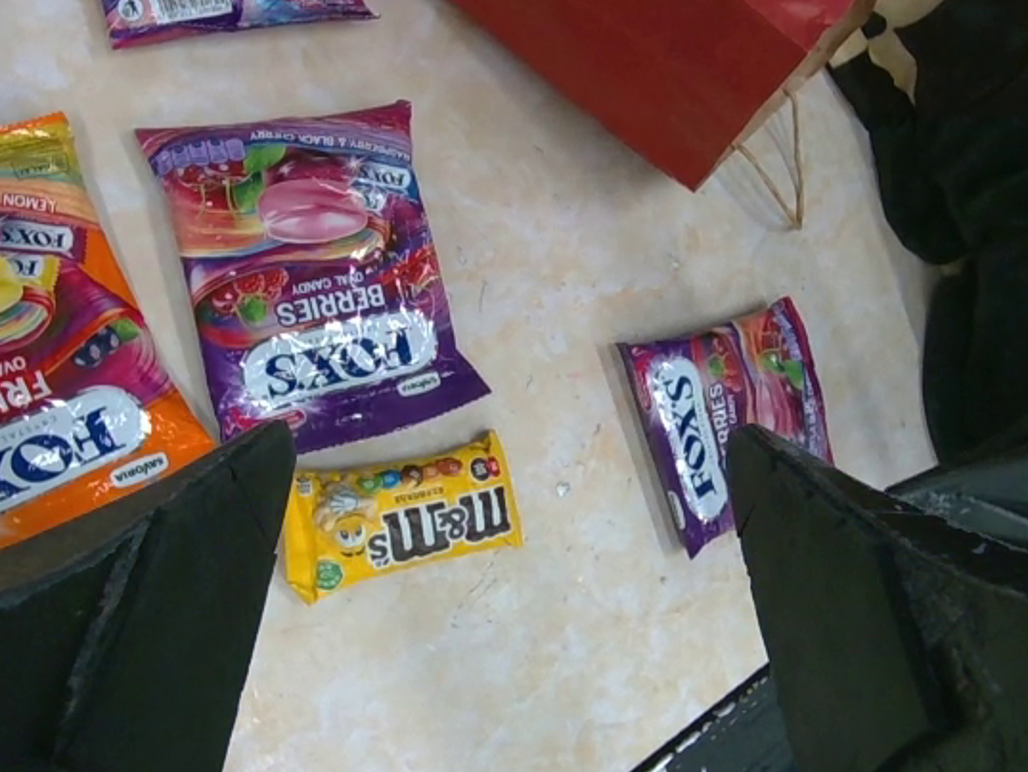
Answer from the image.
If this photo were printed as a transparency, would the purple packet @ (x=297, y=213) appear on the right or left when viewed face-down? Right
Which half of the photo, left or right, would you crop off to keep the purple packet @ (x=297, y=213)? Right
